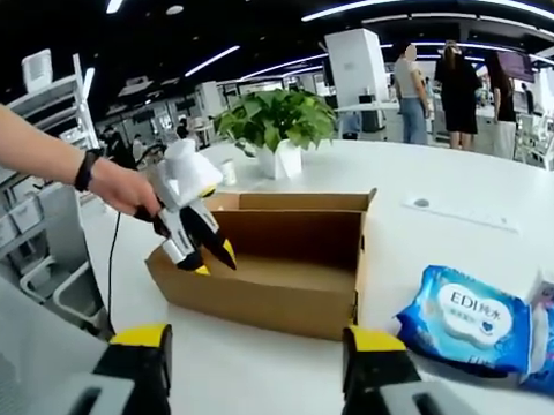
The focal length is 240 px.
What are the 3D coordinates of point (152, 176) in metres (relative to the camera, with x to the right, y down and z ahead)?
(-0.154, -0.040, 0.275)

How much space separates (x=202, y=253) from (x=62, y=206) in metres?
0.963

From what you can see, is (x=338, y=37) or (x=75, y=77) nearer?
(x=75, y=77)

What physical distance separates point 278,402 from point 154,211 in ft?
0.880

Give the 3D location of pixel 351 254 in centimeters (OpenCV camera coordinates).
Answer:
(11.5, 7.1, 35.6)

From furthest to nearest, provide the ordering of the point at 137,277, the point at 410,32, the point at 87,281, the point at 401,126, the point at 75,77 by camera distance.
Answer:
1. the point at 410,32
2. the point at 401,126
3. the point at 75,77
4. the point at 87,281
5. the point at 137,277

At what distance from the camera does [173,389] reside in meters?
0.203

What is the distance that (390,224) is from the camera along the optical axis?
0.443m

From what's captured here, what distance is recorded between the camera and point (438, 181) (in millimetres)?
574

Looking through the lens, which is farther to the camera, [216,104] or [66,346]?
[216,104]

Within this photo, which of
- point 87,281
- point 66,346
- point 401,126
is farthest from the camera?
point 401,126

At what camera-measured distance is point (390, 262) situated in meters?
0.349

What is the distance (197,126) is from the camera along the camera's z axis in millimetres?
4997

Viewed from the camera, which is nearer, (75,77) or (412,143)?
(75,77)

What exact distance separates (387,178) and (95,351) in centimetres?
76.1

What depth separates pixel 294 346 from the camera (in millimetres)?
250

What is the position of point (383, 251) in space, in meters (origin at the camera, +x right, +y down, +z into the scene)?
(0.180, 0.073, 0.375)

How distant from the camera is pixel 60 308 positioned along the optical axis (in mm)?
573

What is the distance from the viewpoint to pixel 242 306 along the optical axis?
0.271m

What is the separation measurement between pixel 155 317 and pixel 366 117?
4.662 m

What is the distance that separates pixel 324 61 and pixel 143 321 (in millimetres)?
6475

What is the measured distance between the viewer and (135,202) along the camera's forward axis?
0.902 ft

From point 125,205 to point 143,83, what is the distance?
5979 millimetres
